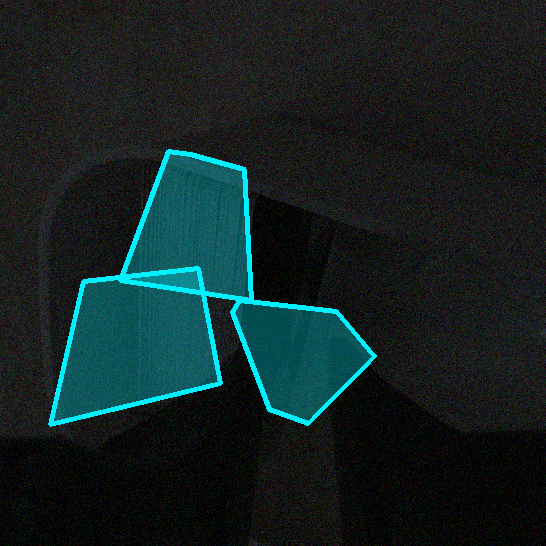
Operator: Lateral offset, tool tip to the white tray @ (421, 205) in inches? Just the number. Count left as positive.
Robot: -1.1
